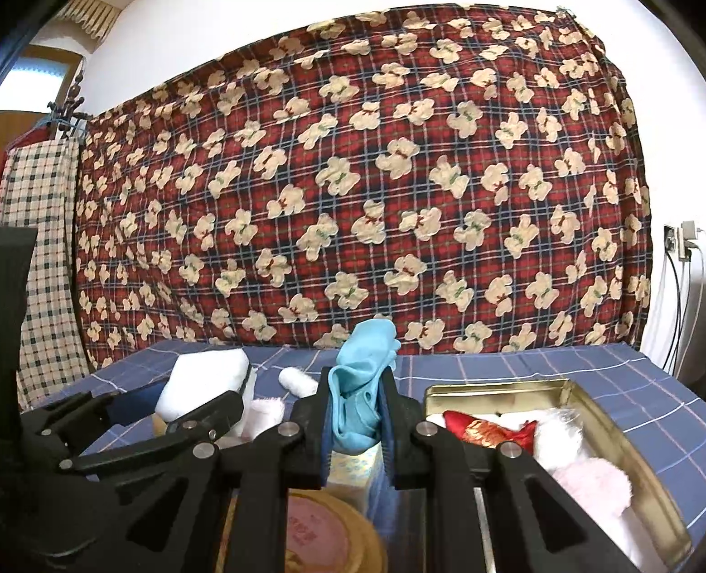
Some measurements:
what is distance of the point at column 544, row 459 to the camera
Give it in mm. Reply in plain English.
The camera depth at the point at column 544, row 459 is 166 mm.
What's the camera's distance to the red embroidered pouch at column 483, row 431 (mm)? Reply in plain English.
The z-distance from the camera to the red embroidered pouch at column 483, row 431 is 198 mm.
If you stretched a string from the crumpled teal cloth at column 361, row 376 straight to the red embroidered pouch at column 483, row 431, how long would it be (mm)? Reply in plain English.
Measured in 3D, the distance from the crumpled teal cloth at column 361, row 376 to the red embroidered pouch at column 483, row 431 is 169 mm.
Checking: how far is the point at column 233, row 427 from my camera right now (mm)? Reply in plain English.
In camera coordinates, the point at column 233, row 427 has a depth of 133 mm.
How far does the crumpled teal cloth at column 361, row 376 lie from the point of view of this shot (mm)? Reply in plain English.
The crumpled teal cloth at column 361, row 376 is at a depth of 106 mm.
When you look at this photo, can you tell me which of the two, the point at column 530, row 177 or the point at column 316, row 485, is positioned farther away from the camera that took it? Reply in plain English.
Looking at the point at column 530, row 177 and the point at column 316, row 485, the one further back is the point at column 530, row 177.
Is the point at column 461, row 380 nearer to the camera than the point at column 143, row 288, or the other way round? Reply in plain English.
Of the point at column 143, row 288 and the point at column 461, row 380, nearest the camera position is the point at column 461, row 380.
